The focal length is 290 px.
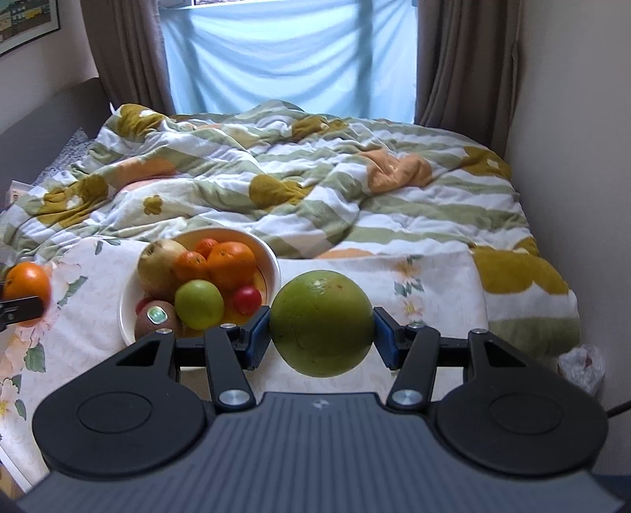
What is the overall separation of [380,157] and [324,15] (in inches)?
33.17

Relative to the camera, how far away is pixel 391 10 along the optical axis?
3.261 feet

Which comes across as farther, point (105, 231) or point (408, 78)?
point (408, 78)

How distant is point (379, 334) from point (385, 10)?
1425mm

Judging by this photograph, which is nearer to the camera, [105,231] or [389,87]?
[105,231]

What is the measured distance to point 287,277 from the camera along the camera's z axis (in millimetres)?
353

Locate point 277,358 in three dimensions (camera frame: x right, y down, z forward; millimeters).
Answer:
(-41, 114, 273)

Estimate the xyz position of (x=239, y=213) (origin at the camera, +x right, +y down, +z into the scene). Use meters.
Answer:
(-0.208, -0.077, 0.745)

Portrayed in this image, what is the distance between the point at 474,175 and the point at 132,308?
924mm

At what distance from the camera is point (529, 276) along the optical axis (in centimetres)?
41.7

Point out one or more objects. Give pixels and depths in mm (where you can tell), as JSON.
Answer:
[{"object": "orange", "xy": [28, 282]}, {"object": "yellowish apple", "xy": [160, 264], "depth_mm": 287}, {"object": "kiwi", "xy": [156, 320], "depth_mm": 246}, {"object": "round green citrus fruit", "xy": [322, 322], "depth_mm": 113}, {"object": "wall", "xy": [572, 158]}, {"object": "green apple", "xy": [199, 304], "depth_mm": 265}]

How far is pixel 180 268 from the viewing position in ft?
0.927

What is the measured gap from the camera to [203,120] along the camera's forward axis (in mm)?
1214

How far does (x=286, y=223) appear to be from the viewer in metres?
0.600

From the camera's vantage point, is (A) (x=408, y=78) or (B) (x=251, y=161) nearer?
(B) (x=251, y=161)

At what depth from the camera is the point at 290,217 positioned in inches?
23.84

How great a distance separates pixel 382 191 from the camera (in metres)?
0.783

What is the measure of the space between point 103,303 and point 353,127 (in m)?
0.980
